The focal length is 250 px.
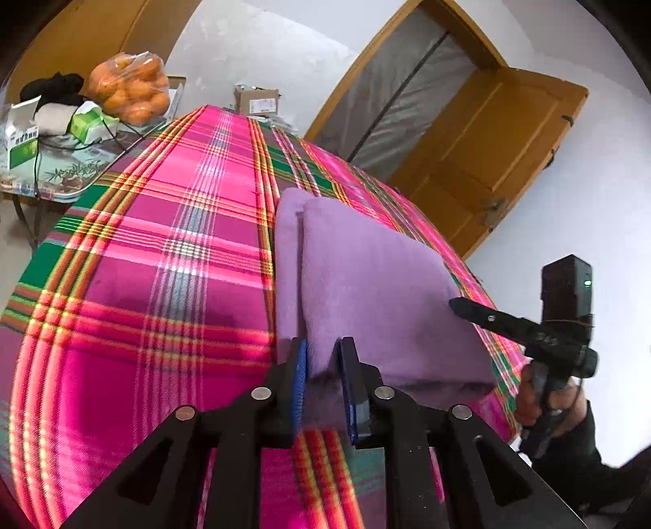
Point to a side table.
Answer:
(61, 171)

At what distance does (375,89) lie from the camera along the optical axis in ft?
4.41

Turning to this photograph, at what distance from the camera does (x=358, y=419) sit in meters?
0.07

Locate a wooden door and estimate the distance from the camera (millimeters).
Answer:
(488, 155), 1066 millimeters

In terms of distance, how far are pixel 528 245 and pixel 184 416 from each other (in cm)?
149.3

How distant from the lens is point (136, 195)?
15.5cm

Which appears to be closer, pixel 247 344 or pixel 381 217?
pixel 247 344

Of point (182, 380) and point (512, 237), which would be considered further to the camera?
point (512, 237)

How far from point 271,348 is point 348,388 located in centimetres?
6.8

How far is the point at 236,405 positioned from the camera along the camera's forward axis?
0.228ft

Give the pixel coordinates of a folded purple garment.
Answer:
(366, 277)

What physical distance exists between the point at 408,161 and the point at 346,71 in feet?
2.96

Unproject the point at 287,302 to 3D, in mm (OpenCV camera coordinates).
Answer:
(-24, 14, 159)

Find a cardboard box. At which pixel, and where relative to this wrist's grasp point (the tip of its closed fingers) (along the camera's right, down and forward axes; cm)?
(257, 101), offset (-32.7, -91.7, 84.5)

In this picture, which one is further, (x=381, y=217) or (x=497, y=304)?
(x=497, y=304)

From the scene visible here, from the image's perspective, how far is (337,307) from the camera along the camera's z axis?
0.15 metres

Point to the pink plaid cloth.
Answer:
(163, 244)

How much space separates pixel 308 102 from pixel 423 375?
145.2cm

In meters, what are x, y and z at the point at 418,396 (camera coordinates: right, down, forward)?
(0.065, 0.080, 0.153)

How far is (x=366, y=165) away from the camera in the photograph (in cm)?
178.2

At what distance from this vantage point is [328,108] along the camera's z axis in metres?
1.19

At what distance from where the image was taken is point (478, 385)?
0.18 meters
